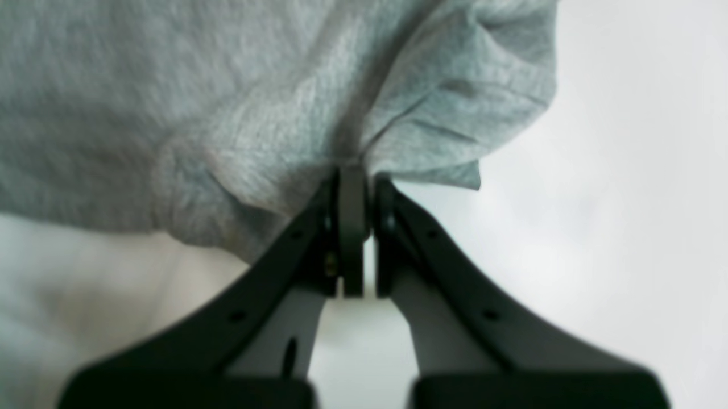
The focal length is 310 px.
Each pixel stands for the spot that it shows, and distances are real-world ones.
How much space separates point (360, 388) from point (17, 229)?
178 millimetres

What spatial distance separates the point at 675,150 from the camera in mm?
146

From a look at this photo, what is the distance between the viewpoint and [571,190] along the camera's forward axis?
146 mm

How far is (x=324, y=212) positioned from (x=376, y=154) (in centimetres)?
3.3

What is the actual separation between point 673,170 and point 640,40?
0.207 ft

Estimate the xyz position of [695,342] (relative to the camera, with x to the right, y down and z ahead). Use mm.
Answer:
(163, 68, 151)

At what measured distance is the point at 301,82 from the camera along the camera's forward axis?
0.124m

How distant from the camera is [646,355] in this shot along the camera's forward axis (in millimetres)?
151

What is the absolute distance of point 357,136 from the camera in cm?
12.3

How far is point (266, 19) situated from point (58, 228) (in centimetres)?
13.4

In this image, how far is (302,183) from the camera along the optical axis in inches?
4.87

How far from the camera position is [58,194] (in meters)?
0.131

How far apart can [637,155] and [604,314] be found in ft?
0.255

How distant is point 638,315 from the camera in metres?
0.149

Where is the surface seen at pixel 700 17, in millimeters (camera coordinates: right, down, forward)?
(160, -89, 144)

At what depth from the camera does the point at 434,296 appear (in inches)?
2.71

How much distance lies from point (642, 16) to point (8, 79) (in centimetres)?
29.0

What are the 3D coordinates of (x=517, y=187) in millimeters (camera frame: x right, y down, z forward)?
(71, -8, 145)
